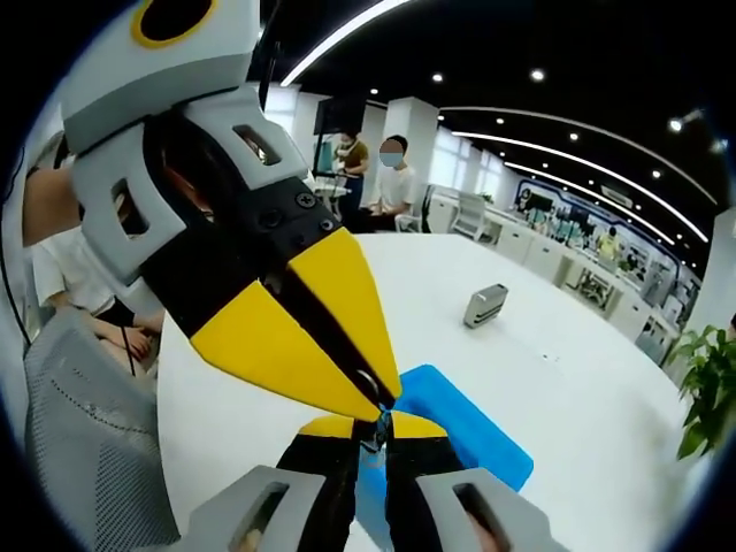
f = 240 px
The range from the camera to the spot at x=552, y=166 is 3.8 m.
The range from the camera to the spot at x=511, y=369 is 0.3 m.
The range from the camera to the spot at x=376, y=92 is 3.2 m.
The range from the camera to the spot at x=537, y=274 is 2.0 m.
The range from the camera to the spot at x=476, y=204 is 2.5 m.
